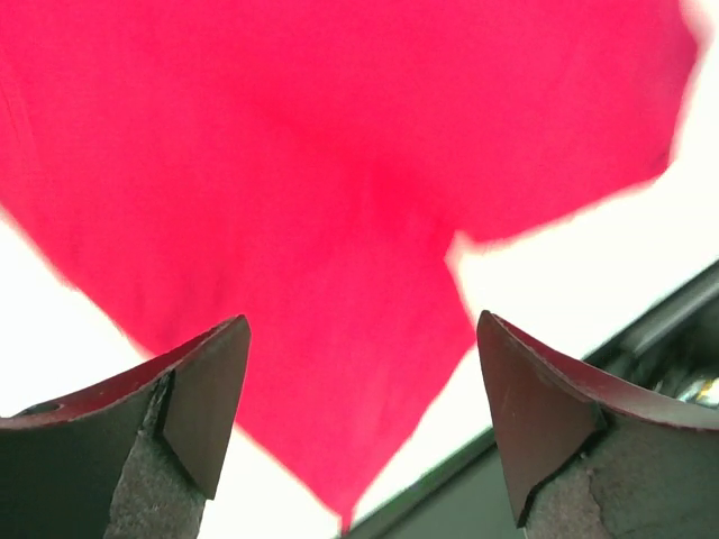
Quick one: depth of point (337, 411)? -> The depth is 313 millimetres.
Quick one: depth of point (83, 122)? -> The depth is 237 millimetres.
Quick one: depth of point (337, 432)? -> The depth is 315 millimetres.
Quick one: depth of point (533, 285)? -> The depth is 381 millimetres.
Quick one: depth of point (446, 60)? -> The depth is 324 millimetres.
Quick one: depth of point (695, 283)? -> The depth is 477 millimetres.
